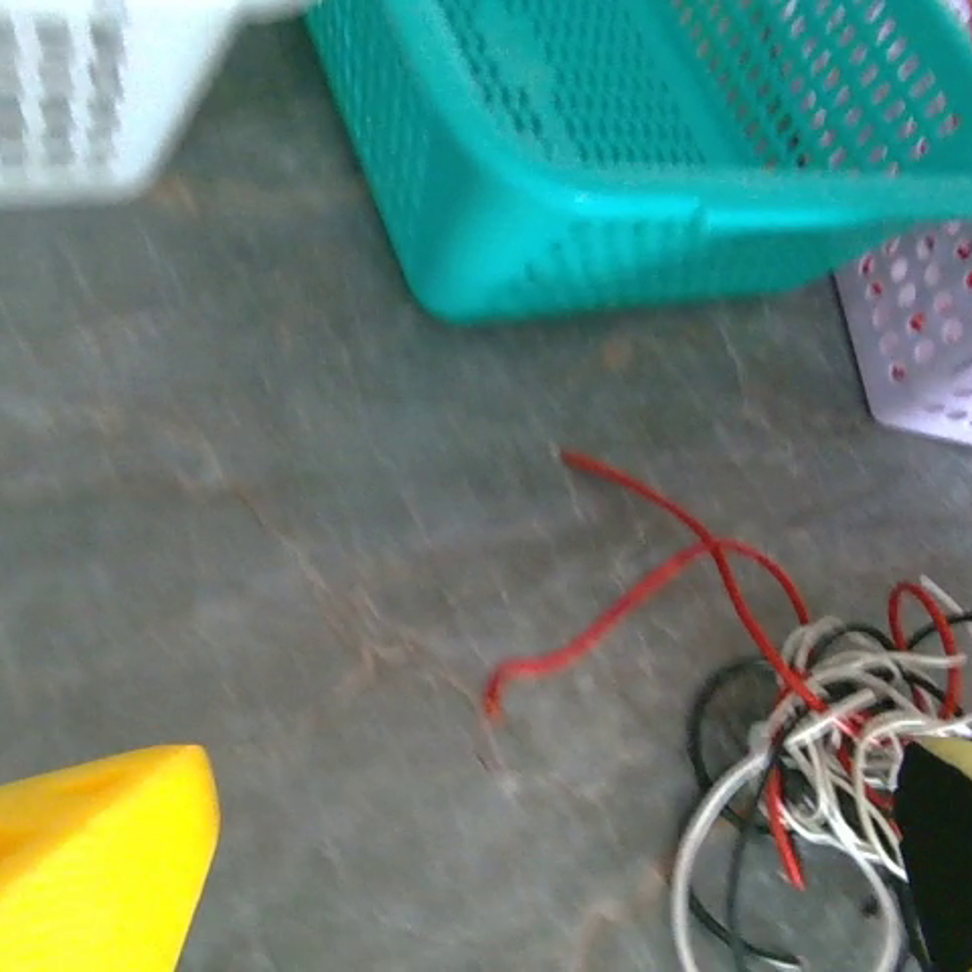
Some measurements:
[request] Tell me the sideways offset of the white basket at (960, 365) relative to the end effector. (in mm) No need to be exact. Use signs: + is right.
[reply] 163
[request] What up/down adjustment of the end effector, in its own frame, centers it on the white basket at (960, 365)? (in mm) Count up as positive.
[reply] -21
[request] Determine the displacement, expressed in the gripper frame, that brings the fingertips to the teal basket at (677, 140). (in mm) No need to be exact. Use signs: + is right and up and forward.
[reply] [60, 56, 348]
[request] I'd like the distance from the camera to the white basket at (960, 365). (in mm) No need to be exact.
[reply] 314
